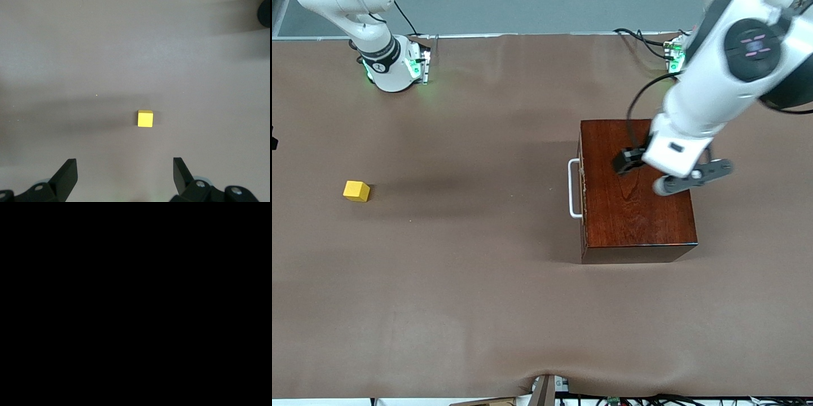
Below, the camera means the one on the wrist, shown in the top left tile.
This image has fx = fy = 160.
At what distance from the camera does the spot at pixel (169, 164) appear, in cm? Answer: 62.9 centimeters
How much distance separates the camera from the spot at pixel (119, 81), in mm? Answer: 573 millimeters
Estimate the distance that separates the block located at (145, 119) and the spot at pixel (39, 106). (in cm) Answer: 38.9 centimeters
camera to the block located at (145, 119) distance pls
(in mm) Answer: 548 millimeters
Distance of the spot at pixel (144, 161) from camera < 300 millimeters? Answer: no
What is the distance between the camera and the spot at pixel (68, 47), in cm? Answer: 55.3 centimeters
